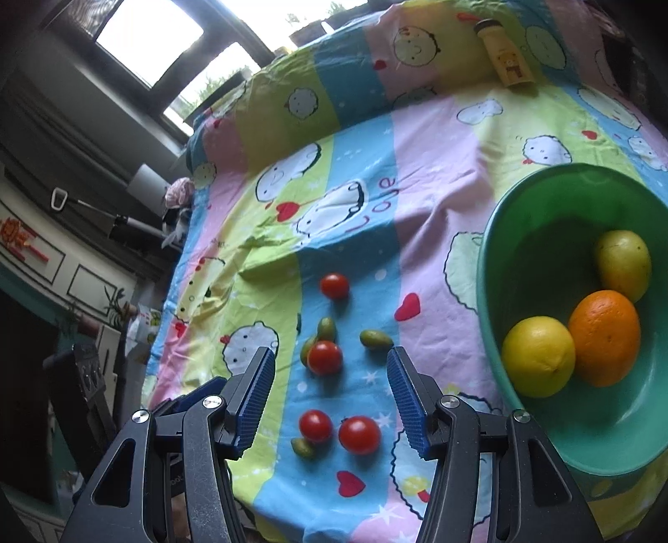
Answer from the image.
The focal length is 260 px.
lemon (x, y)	[539, 361]
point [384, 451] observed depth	6.6 in
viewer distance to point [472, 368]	5.6 in
